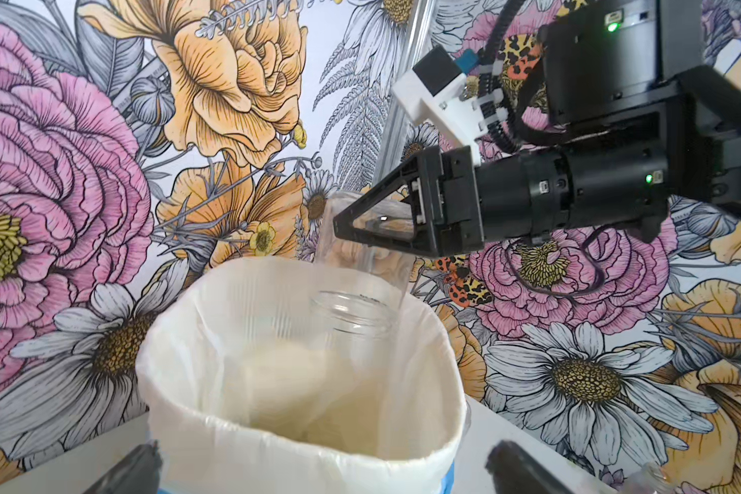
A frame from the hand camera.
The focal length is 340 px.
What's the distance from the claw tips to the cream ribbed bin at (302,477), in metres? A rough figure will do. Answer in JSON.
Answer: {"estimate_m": 0.12}
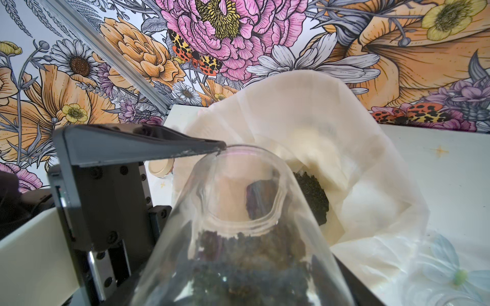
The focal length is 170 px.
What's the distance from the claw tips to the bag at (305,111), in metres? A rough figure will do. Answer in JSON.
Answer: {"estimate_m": 0.24}
